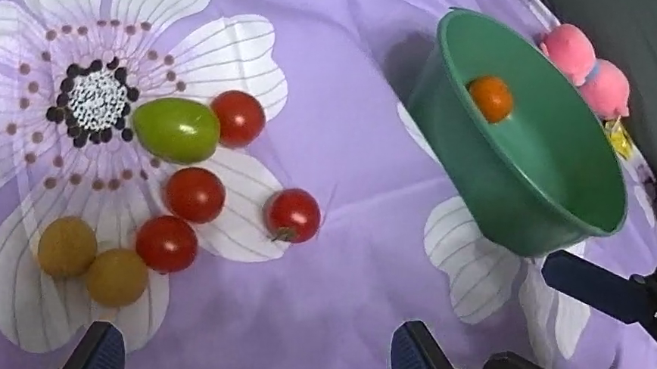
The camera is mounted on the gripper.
<question>Looking at a see-through print of this image from the printed side, is the green fruit at (179, 128) to the right or left of the pink plush toy at (565, 43)?</question>
<answer>left</answer>
<question>If something were placed exactly halfway between the green fruit at (179, 128) and the pink plush toy at (565, 43), would it appear to the left of the green fruit at (179, 128)?</question>
<answer>no</answer>
<question>A time-of-flight sensor at the camera times light round trips. Which gives the longer round trip: the pink plush toy at (565, 43) or the green fruit at (179, 128)?</question>
<answer>the pink plush toy</answer>
